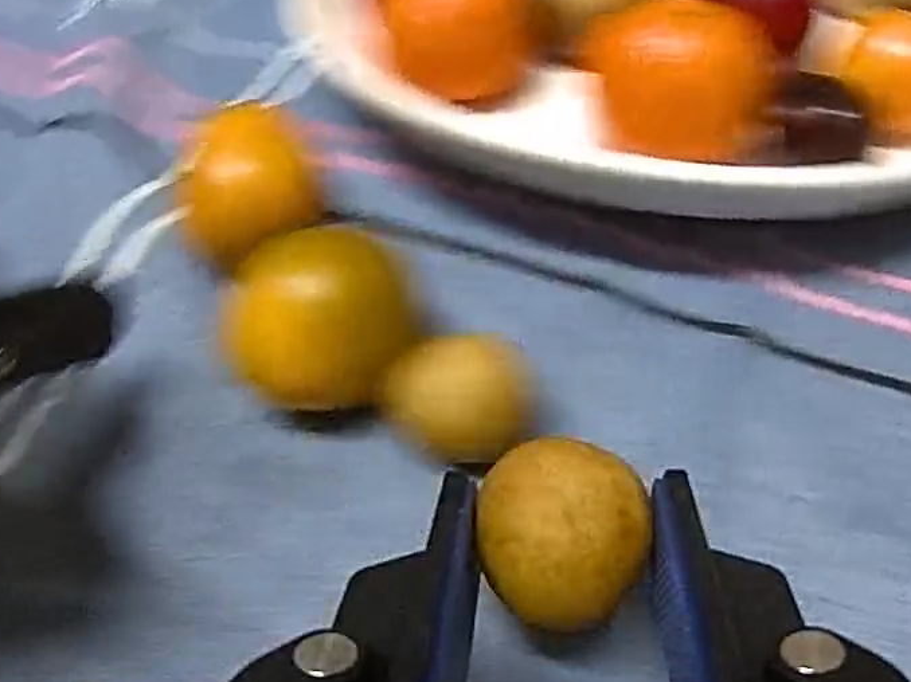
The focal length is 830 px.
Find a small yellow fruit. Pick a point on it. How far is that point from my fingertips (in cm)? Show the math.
Where the fingertips would meet: at (578, 515), depth ≈ 12.9 cm
Small yellow fruit: at (563, 534), depth ≈ 10.6 cm
Ahead = object depth - fingertip depth = 10.6 - 12.9 = -2.3 cm
Right of the fingertips ≈ -0.2 cm
Down from the fingertips ≈ -0.4 cm
Total distance = √(ahead² + right² + down²) = √((-2.3)² + (-0.2)² + (-0.4)²) = 2.3 cm
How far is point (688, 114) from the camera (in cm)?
18.7
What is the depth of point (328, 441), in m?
0.163
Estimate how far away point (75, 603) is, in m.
0.135
